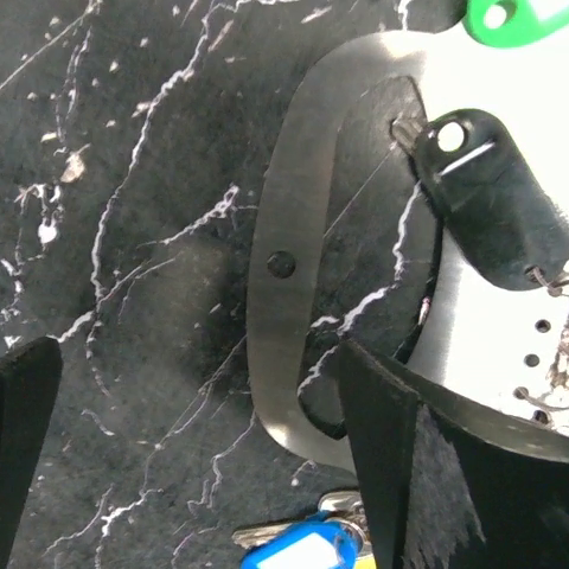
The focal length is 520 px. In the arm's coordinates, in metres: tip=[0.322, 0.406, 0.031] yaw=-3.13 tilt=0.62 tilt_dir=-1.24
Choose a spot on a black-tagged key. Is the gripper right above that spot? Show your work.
Black-tagged key: pixel (510, 228)
Spot straight below the gripper: (205, 337)
Offset right in the picture ≈ 0.080 m
Offset up in the picture ≈ 0.037 m
Picture right, in the arm's axes = (cos(yaw), sin(yaw)) = (cos(-3.13), sin(-3.13)) = (-1.000, -0.012)
Picture up, in the arm's axes = (-sin(yaw), cos(yaw)) = (0.012, -1.000)
Move = offset right × picture right + offset up × picture up = 0.080 × (-1.000, -0.012) + 0.037 × (0.012, -1.000) = (-0.080, -0.038) m
Goal = tip + move = (0.322, 0.406) + (-0.080, -0.038) = (0.242, 0.368) m
Distance to move = √((-0.080)² + (-0.038)²) = 0.089 m
Lined up (within 0.02 m)? 0.089 ≥ 0.02, so no
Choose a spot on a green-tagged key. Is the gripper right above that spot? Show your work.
Green-tagged key: pixel (504, 23)
Spot straight below the gripper: (205, 337)
Offset right in the picture ≈ 0.071 m
Offset up in the picture ≈ 0.083 m
Picture right, in the arm's axes = (cos(yaw), sin(yaw)) = (cos(-3.13), sin(-3.13)) = (-1.000, -0.012)
Picture up, in the arm's axes = (-sin(yaw), cos(yaw)) = (0.012, -1.000)
Move = offset right × picture right + offset up × picture up = 0.071 × (-1.000, -0.012) + 0.083 × (0.012, -1.000) = (-0.070, -0.084) m
Goal = tip + move = (0.322, 0.406) + (-0.070, -0.084) = (0.252, 0.322) m
Distance to move = √((-0.070)² + (-0.084)²) = 0.109 m
Lined up (within 0.02 m)? 0.109 ≥ 0.02, so no
